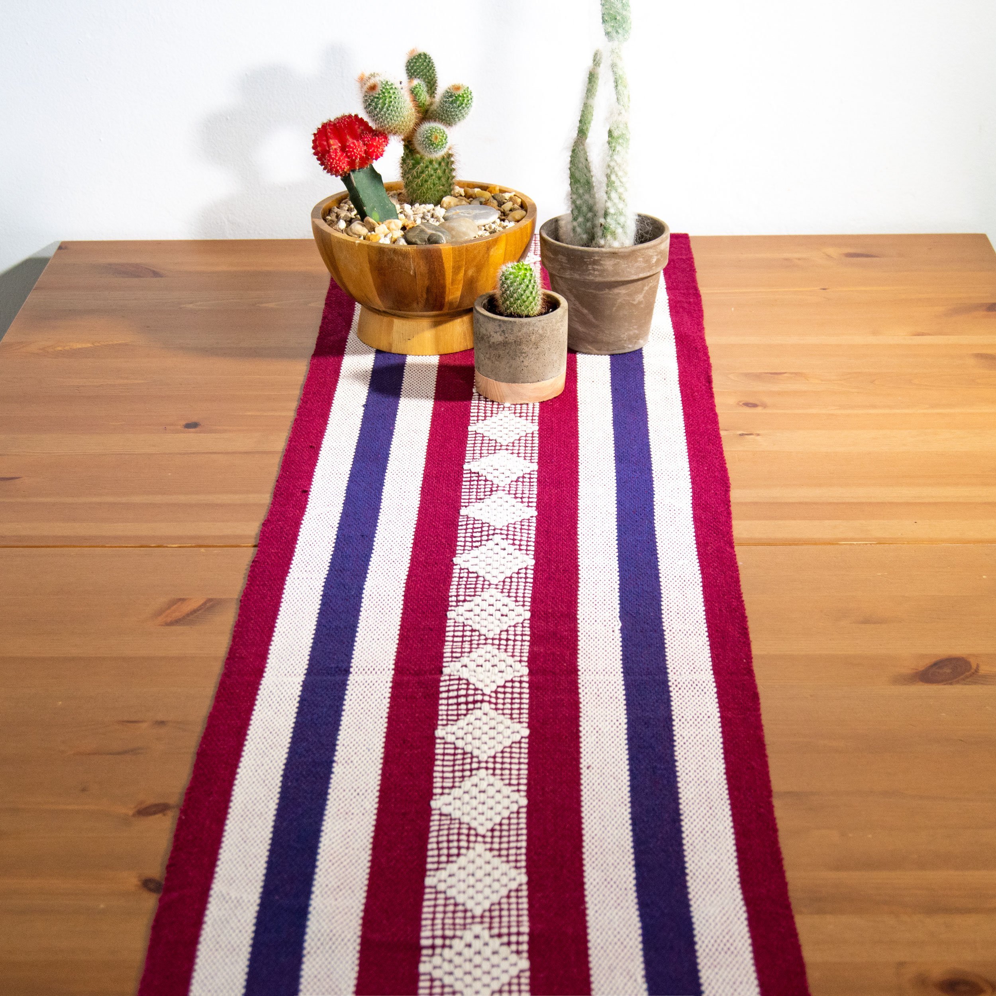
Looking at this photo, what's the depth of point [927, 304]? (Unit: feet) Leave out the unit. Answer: 4.8
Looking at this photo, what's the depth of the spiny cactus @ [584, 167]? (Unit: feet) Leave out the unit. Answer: 4.4
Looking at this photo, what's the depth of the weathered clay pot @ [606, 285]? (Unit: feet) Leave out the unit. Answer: 4.4
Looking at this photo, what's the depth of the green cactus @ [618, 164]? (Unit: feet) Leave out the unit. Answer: 4.3
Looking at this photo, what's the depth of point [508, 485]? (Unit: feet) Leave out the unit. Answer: 4.0
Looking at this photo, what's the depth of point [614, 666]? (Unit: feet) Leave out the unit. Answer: 3.5
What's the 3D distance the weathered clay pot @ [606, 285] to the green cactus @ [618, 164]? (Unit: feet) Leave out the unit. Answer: 0.3
